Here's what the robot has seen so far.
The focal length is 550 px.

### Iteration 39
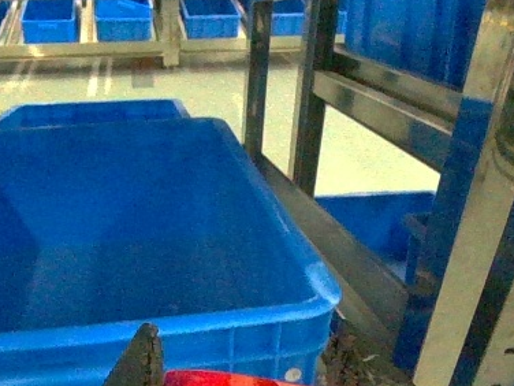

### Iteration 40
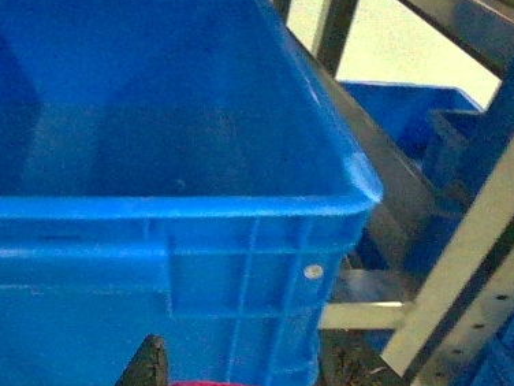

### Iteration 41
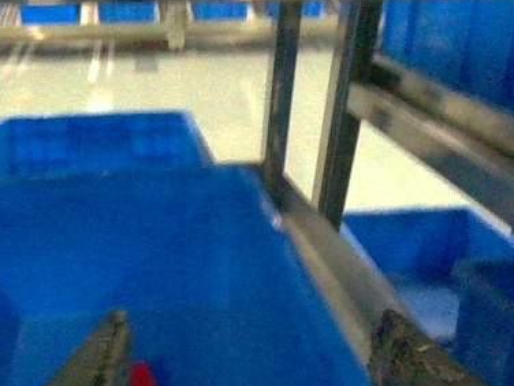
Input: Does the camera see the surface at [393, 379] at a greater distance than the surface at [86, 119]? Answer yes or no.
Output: No.
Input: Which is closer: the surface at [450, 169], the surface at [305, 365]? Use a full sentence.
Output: Depth-wise, of the surface at [450, 169] and the surface at [305, 365], the nearer is the surface at [305, 365].
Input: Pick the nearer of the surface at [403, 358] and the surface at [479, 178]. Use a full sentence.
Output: Between the surface at [403, 358] and the surface at [479, 178], the one that comes first in depth is the surface at [403, 358].
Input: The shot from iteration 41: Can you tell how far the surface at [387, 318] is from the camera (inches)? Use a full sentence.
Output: Looking through the camera, the surface at [387, 318] is about 3.9 inches away.
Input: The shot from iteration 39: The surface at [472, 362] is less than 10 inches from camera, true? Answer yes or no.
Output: No.
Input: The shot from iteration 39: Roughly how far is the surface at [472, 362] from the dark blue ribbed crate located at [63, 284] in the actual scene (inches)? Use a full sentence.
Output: From the surface at [472, 362] to the dark blue ribbed crate located at [63, 284] it is 17.7 inches.
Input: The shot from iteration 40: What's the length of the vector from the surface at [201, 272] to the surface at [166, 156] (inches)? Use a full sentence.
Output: The real-world distance between the surface at [201, 272] and the surface at [166, 156] is approximately 13.7 inches.
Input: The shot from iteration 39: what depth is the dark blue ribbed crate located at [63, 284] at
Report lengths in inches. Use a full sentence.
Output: Seen from the camera, the dark blue ribbed crate located at [63, 284] lies at a depth of 25.1 inches.
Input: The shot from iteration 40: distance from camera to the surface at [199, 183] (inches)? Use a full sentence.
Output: The depth of the surface at [199, 183] is 22.6 inches.
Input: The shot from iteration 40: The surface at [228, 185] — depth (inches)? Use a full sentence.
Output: The surface at [228, 185] sits 22.6 inches from the camera.
